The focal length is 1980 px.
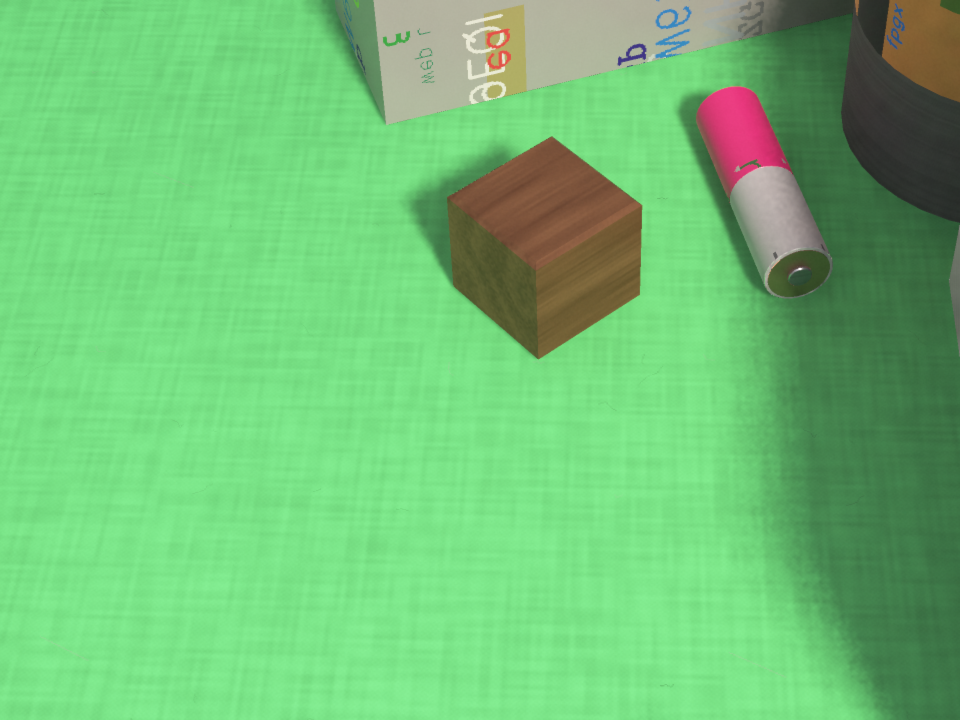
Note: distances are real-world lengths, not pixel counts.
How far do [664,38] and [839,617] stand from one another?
7.84 inches

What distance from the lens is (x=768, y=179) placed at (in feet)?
1.69

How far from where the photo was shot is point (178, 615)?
45.3 cm

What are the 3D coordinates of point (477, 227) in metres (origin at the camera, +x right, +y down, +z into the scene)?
(-0.001, -0.033, 0.489)

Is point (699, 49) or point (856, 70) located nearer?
point (856, 70)

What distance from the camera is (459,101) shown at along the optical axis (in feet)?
1.85

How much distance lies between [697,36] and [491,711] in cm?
23.1

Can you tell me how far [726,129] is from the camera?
0.53 meters

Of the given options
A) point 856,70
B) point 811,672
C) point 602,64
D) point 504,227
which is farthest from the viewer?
point 602,64

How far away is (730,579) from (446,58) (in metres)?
0.18

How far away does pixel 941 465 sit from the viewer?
47.3cm

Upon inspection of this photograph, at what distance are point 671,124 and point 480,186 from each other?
0.09 m

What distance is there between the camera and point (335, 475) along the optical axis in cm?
47.8

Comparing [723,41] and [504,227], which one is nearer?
[504,227]

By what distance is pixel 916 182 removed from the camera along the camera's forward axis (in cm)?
52.7

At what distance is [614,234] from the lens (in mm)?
489

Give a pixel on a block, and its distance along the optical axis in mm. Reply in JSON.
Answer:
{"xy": [545, 246], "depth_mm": 479}

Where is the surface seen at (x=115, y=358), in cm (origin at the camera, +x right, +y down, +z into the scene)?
(-9.3, 0.0, 50.7)
